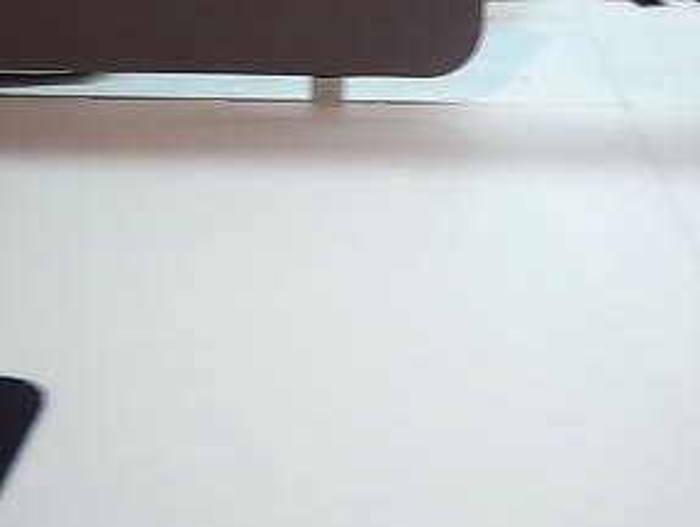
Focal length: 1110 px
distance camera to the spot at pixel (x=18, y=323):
49 cm
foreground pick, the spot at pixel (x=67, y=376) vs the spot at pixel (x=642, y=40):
The spot at pixel (x=67, y=376)
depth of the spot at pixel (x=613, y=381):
44 cm
